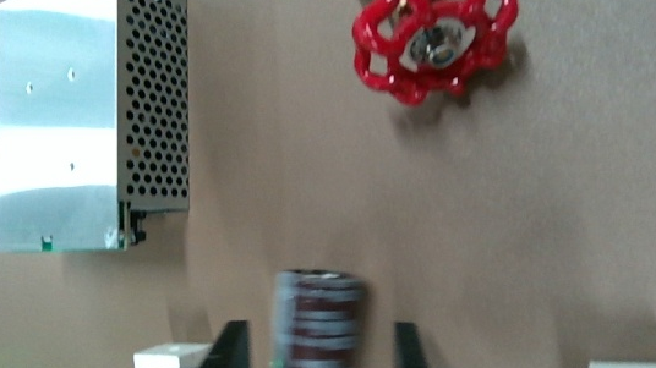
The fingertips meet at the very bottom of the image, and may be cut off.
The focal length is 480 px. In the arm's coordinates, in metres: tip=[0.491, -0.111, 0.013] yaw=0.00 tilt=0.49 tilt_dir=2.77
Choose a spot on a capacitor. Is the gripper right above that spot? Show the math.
Capacitor: pixel (317, 340)
Going straight down, the gripper lands at: (319, 362)
Offset right in the image ~ 0.000 m
Offset up in the image ~ 0.008 m
Image right, in the arm's axes = (cos(yaw), sin(yaw)) = (cos(0.00), sin(0.00)) = (1.000, 0.000)
Image up, in the arm's axes = (-sin(yaw), cos(yaw)) = (0.000, 1.000)
Move = offset right * image right + offset up * image up = 0.000 * (1.000, 0.000) + 0.008 * (0.000, 1.000) = (0.000, 0.008) m
Goal = tip + move = (0.491, -0.111) + (0.000, 0.008) = (0.491, -0.103) m
Distance to move = sqrt(0.000**2 + 0.008**2) = 0.008 m
Lined up (within 0.02 m)? 0.008 < 0.02, so yes
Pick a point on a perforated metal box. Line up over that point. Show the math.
Perforated metal box: pixel (88, 105)
Going straight down, the gripper lands at: (319, 362)
Offset right in the image ~ -0.103 m
Offset up in the image ~ 0.101 m
Image right, in the arm's axes = (cos(yaw), sin(yaw)) = (cos(0.00), sin(0.00)) = (1.000, 0.000)
Image up, in the arm's axes = (-sin(yaw), cos(yaw)) = (0.000, 1.000)
Move = offset right * image right + offset up * image up = -0.103 * (1.000, 0.000) + 0.101 * (0.000, 1.000) = (-0.103, 0.101) m
Goal = tip + move = (0.491, -0.111) + (-0.103, 0.101) = (0.388, -0.010) m
Distance to move = sqrt((-0.103)**2 + 0.101**2) = 0.144 m
Lined up to begin with (within 0.02 m)? 0.144 >= 0.02, so no
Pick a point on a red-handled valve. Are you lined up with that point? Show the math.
Red-handled valve: pixel (432, 23)
Going straight down, the gripper lands at: (319, 362)
Offset right in the image ~ 0.052 m
Offset up in the image ~ 0.102 m
Image right, in the arm's axes = (cos(yaw), sin(yaw)) = (cos(0.00), sin(0.00)) = (1.000, 0.000)
Image up, in the arm's axes = (-sin(yaw), cos(yaw)) = (0.000, 1.000)
Move = offset right * image right + offset up * image up = 0.052 * (1.000, 0.000) + 0.102 * (0.000, 1.000) = (0.052, 0.102) m
Goal = tip + move = (0.491, -0.111) + (0.052, 0.102) = (0.543, -0.009) m
Distance to move = sqrt(0.052**2 + 0.102**2) = 0.114 m
Lined up (within 0.02 m)? 0.114 >= 0.02, so no
